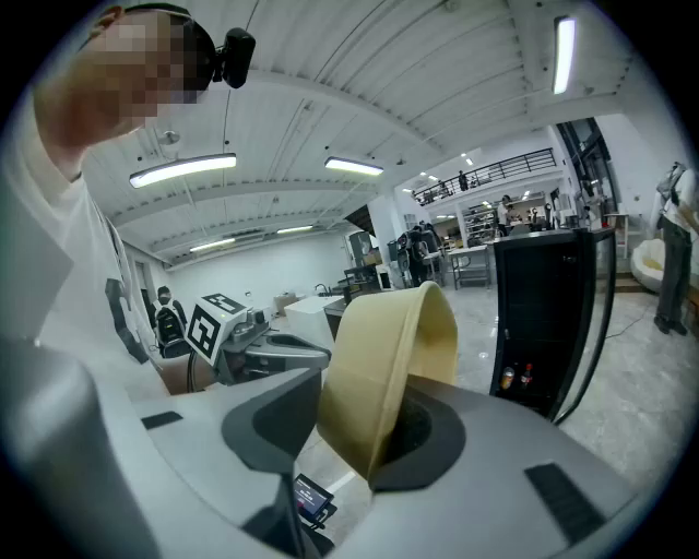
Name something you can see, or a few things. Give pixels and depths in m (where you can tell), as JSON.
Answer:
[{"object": "container", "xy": [382, 371], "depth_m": 0.074}, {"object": "fridge", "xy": [541, 317]}]

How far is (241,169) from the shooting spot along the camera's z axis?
1859 mm

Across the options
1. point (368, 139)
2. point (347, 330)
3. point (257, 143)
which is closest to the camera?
point (347, 330)

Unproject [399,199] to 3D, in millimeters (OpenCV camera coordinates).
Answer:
(1363, -2200, 3973)

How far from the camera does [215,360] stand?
6.07 inches

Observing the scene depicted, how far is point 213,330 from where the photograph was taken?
15.2cm

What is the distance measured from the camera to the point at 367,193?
3933 mm

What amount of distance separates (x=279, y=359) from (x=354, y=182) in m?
4.08

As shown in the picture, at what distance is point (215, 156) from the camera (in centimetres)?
116.8

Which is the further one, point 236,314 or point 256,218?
point 256,218

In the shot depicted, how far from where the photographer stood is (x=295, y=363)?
17.9cm

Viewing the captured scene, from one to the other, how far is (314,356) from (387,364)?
0.14 m

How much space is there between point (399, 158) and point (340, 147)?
1.35 meters

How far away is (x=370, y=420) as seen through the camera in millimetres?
69

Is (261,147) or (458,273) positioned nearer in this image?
(261,147)

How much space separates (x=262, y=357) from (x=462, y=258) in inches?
150.92

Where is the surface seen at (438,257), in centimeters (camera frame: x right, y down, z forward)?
(210.6, -59.3, 351.5)

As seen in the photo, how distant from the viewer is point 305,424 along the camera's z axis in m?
0.08
